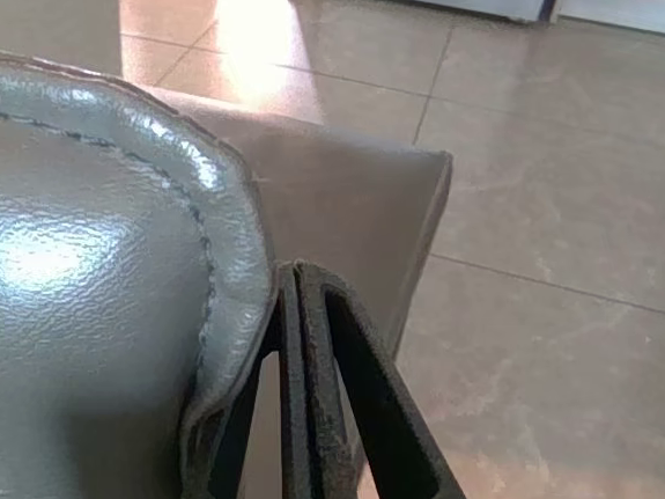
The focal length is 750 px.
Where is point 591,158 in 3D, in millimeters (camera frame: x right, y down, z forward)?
(554, -194, 1715)

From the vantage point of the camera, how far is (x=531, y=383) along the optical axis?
115.1 centimetres

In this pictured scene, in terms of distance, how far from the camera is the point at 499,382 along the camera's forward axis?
3.752 feet

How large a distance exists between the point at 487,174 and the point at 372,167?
1.18 meters

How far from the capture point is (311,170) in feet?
1.49

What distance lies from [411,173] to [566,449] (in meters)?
0.74

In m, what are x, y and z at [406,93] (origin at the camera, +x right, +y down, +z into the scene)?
(0.168, -0.365, 1.827)

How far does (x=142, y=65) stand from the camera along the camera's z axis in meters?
1.74

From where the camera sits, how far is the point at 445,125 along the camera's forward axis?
1.73 meters

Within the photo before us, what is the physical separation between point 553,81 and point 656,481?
3.947 feet

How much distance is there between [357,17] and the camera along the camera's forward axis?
213.0cm

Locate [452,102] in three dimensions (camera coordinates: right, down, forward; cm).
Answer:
(27.5, -34.1, 182.7)

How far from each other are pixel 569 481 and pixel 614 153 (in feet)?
3.09

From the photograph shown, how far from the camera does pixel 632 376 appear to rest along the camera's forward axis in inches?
47.25

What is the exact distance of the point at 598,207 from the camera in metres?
1.56

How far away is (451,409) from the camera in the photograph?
1.09 metres
